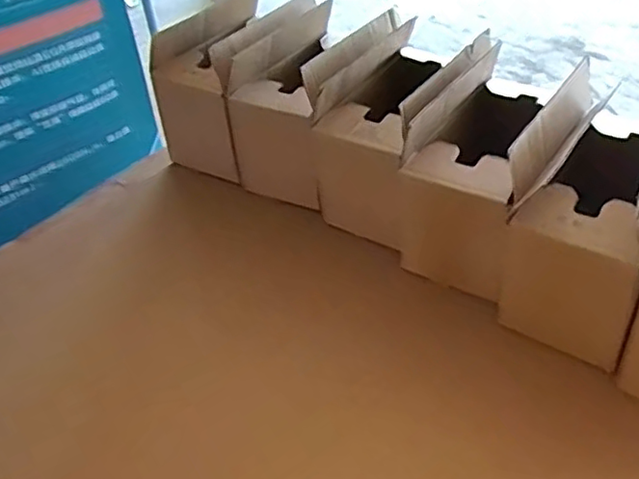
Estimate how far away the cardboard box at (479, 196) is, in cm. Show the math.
Endpoints: (587, 57), (472, 295)
True size ≈ 31.8 cm
Size in the image = √((587 - 472)² + (295 - 57)²) = 264 px
Focal length ≈ 620 px
Distance from the camera = focal length × true size / size in the image = 620 × 31.8 / 264 = 74.7 cm
